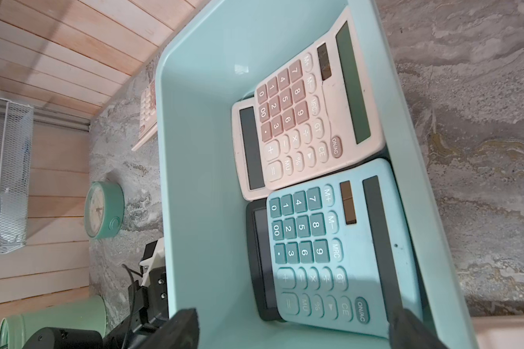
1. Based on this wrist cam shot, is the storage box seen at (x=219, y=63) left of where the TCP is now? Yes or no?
yes
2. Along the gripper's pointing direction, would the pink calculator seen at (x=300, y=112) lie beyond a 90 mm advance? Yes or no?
yes
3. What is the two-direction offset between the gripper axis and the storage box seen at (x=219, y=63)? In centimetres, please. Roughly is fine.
left: 8 cm / up: 6 cm
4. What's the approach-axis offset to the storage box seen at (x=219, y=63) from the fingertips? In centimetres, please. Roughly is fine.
approximately 24 cm
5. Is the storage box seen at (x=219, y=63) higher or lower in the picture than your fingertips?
higher
